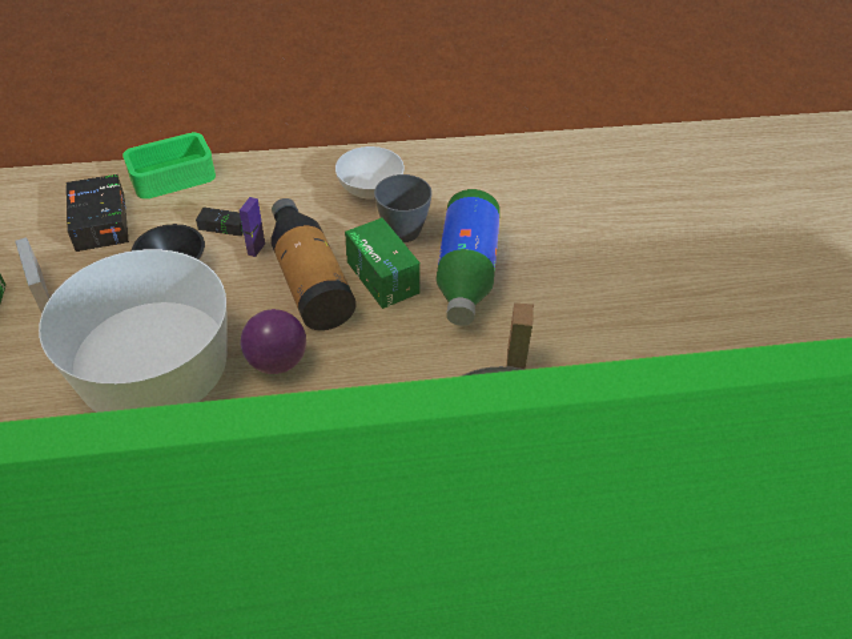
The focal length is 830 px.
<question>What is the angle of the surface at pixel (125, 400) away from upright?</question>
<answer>9 deg</answer>
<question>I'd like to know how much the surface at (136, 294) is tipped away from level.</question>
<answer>81 deg</answer>
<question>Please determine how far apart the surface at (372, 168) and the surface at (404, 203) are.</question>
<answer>9.3 centimetres</answer>
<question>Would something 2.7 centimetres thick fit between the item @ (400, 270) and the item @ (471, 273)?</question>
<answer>no</answer>
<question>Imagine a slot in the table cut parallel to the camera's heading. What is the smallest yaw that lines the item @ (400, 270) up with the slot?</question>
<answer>32 deg</answer>
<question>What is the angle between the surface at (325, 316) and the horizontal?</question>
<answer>90 deg</answer>
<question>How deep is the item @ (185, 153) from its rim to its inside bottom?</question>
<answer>2.9 centimetres</answer>
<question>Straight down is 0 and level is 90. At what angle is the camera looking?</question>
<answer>42 deg</answer>
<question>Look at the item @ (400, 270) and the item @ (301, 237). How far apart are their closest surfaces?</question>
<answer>1.9 centimetres</answer>
